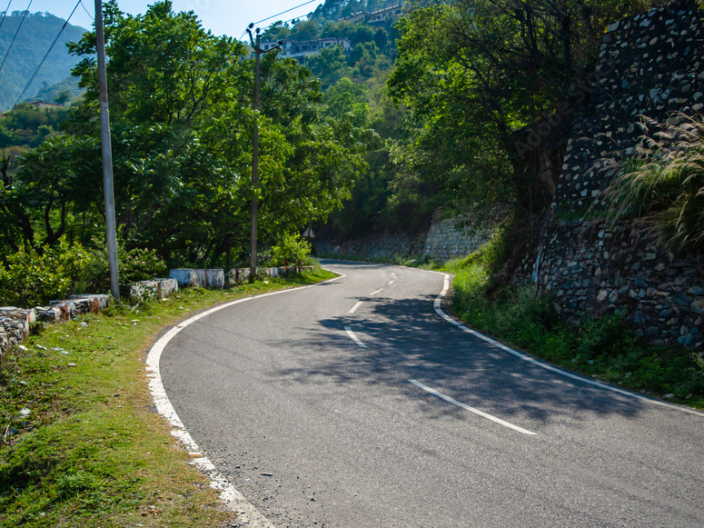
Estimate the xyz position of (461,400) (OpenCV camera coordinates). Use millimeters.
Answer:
(1300, 1641, 6378)

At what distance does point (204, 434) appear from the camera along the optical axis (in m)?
4.99

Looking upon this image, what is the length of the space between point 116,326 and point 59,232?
10.4 metres

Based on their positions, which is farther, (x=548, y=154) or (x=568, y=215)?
(x=548, y=154)

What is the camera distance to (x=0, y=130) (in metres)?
60.5

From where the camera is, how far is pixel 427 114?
1789 cm

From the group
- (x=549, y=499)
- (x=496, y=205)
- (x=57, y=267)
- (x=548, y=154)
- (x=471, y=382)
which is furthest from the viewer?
(x=496, y=205)

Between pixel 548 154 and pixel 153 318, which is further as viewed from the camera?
pixel 548 154

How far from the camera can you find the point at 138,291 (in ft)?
41.3

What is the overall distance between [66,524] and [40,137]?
7216 cm

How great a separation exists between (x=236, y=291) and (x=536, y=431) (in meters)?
14.1

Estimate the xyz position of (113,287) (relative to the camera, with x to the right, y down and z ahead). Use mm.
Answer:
(-5555, 549, 11884)

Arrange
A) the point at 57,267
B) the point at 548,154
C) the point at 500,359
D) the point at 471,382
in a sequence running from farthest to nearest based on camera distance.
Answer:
the point at 548,154 → the point at 57,267 → the point at 500,359 → the point at 471,382

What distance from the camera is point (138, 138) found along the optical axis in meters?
16.5

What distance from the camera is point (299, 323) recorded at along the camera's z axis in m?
11.8

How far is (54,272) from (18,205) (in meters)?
7.44

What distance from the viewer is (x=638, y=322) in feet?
29.5

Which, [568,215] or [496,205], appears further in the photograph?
[496,205]

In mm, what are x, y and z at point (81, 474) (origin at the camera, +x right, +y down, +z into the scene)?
(-2136, 1663, 3977)

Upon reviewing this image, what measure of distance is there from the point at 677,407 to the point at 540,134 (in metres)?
10.2

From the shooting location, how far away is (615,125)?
1152 cm

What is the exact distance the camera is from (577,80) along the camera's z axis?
44.5 ft

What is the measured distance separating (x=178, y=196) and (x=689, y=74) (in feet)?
43.2
